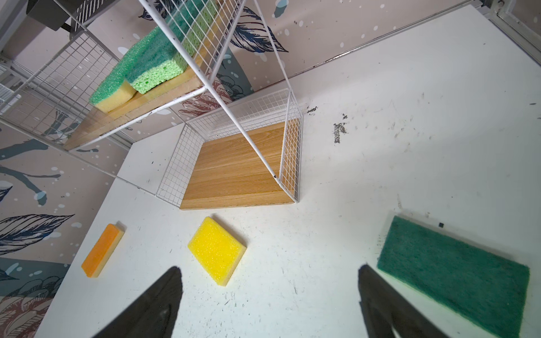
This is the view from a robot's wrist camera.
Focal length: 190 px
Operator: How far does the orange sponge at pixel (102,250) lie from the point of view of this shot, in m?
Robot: I'd say 0.512 m.
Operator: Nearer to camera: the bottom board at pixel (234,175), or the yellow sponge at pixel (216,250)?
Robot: The yellow sponge is the nearer one.
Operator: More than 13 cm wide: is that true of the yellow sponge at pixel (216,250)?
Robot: no
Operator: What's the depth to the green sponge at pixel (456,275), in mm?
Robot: 200 mm.
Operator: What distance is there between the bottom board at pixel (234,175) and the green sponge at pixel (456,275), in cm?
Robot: It comes to 36.9 cm.
